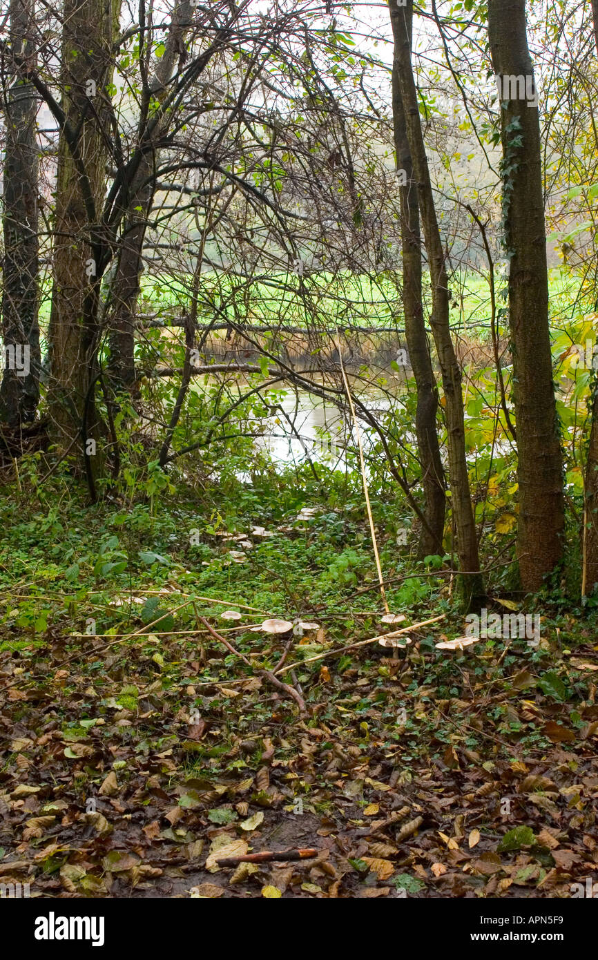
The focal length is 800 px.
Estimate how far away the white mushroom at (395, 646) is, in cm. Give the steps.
Edges: (378, 643), (411, 643)
Physical size ≈ 16.4 cm
Size in pixels = 411 - 378 = 33 px
Distance from the camera = focal length × physical size / size in pixels = 800 × 16.4 / 33 = 397.6 cm
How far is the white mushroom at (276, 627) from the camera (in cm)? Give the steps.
Edges: (260, 626), (292, 626)
Physical size ≈ 15.8 cm
Size in pixels = 292 - 260 = 32 px
Distance from the camera = focal length × physical size / size in pixels = 800 × 15.8 / 32 = 395.0 cm
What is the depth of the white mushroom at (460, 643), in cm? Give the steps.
Edges: (436, 649), (479, 638)
Physical size ≈ 20.0 cm
Size in pixels = √((479 - 436)² + (649 - 638)²) = 44 px
Distance from the camera = focal length × physical size / size in pixels = 800 × 20.0 / 44 = 363.6 cm
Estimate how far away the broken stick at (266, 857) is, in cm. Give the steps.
Edges: (215, 862), (318, 852)
Physical size ≈ 34.3 cm
Size in pixels = √((318 - 215)² + (862 - 852)²) = 103 px
Distance from the camera = focal length × physical size / size in pixels = 800 × 34.3 / 103 = 266.4 cm
